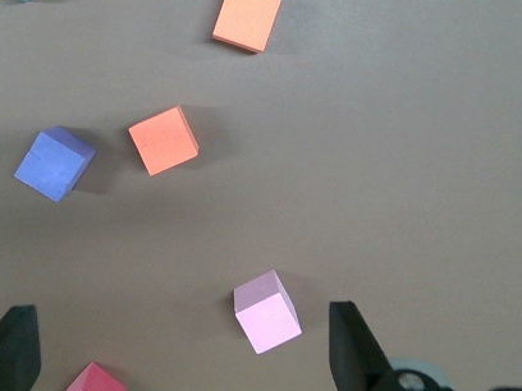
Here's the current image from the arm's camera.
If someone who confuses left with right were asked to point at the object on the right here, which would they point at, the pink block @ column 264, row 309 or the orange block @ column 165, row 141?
the orange block
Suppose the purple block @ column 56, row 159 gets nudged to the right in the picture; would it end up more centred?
yes
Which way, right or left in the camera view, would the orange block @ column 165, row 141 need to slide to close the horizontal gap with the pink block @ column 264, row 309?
right
